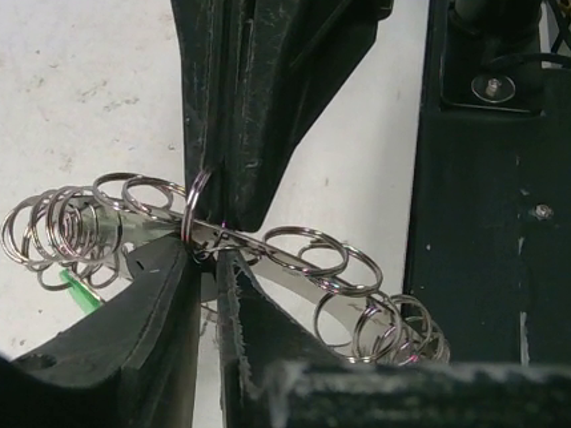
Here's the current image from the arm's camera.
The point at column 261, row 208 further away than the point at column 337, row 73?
No.

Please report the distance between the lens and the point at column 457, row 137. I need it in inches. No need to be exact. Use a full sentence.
The distance between the lens and the point at column 457, row 137 is 16 inches.

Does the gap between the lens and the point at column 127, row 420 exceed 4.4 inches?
No.

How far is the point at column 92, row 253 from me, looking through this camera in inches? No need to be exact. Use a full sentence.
Measured from the camera, the point at column 92, row 253 is 6 inches away.

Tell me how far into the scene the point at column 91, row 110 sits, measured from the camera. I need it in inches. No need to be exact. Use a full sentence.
The range from the camera to the point at column 91, row 110 is 18 inches.

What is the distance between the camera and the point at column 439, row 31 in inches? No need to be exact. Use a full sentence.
The point at column 439, row 31 sits 19 inches from the camera.

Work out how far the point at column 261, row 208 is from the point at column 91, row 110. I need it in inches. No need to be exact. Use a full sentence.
The segment joining the point at column 261, row 208 and the point at column 91, row 110 has a length of 14 inches.

